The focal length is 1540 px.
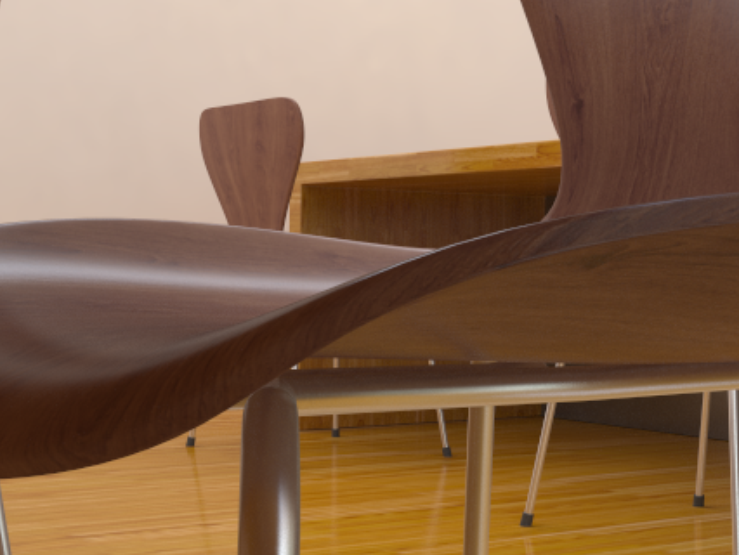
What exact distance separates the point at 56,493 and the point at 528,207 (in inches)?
67.5

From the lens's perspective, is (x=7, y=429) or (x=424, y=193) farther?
(x=424, y=193)

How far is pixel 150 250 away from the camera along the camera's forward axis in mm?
633

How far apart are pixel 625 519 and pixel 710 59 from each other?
70.6 inches

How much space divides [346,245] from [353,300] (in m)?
0.40

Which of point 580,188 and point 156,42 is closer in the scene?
point 580,188

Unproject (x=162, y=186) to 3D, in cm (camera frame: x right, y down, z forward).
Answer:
(-53, -23, 393)

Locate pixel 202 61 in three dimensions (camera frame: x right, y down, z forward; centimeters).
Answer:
(-43, -55, 399)

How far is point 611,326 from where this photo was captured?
0.35 metres

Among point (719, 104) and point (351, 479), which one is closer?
point (719, 104)

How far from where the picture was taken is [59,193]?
12.4 ft

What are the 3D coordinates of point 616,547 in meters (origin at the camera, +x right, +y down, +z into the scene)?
(0.34, 0.37, 2.07)

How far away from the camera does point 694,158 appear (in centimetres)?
59

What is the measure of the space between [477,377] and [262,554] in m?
0.21

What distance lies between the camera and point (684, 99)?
0.60 meters

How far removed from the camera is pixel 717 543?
83.0 inches

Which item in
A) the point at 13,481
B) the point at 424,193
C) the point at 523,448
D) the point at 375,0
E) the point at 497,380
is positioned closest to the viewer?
the point at 497,380

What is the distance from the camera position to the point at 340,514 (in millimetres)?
2327

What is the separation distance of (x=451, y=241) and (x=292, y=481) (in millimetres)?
3437

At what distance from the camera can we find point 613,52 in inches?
24.9

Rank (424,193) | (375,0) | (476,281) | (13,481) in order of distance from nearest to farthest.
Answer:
(476,281) → (13,481) → (424,193) → (375,0)

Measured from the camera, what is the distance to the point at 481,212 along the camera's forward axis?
3.78 m

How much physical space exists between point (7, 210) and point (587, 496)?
1773 mm
